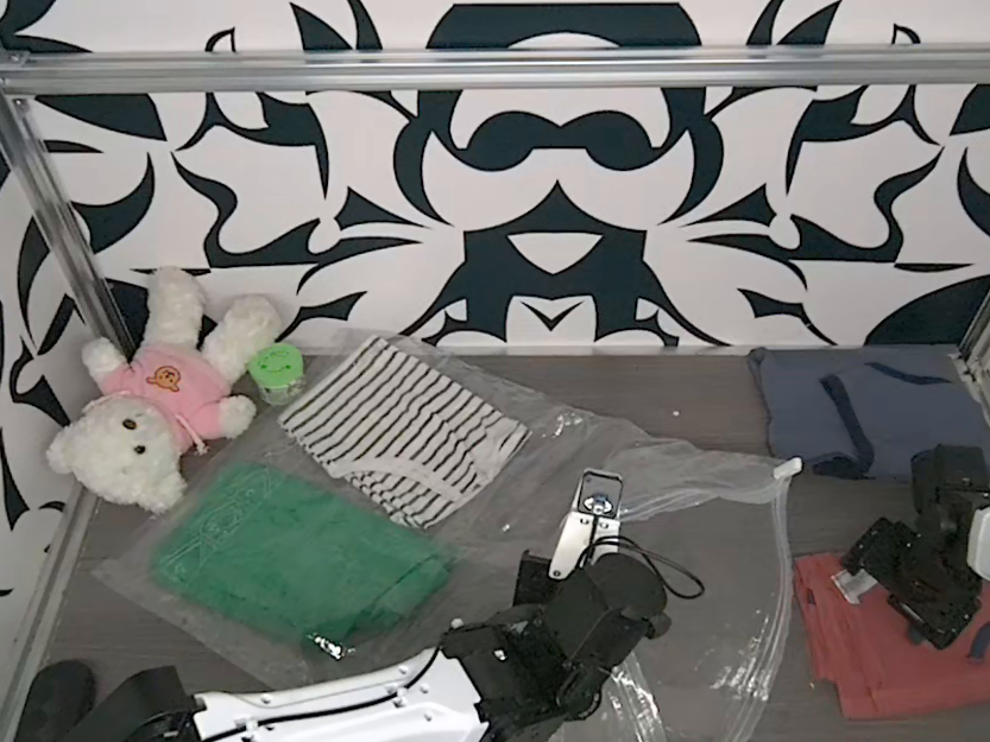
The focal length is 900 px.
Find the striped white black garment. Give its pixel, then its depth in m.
(424, 444), 1.115 m
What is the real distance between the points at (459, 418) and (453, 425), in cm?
1.3
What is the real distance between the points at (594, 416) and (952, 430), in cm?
44.7
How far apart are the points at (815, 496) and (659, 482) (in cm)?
20.6
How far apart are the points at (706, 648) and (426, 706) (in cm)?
49.3
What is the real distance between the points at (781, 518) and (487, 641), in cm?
39.1
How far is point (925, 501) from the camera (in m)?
0.822
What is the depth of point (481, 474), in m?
1.078
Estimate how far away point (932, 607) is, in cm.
87.8
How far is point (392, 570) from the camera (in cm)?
99.2
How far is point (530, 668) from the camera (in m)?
0.614
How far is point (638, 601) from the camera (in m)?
0.603
